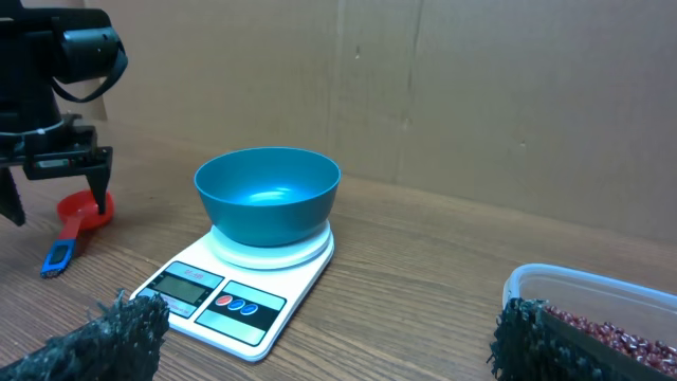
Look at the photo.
(1) Verify: width of the bright blue bowl at (267, 185) > 7 centimetres? Reply YES or NO.
Solution: YES.
(2) closer one? the bright blue bowl at (267, 185) / the display at (172, 286)
Reply in plain English.
Solution: The display is nearer.
(3) What's the spatial distance between the bright blue bowl at (267, 185) and the display at (172, 286)? (in cm) No need to be exact. Reply in plain English.
Solution: ~18 centimetres
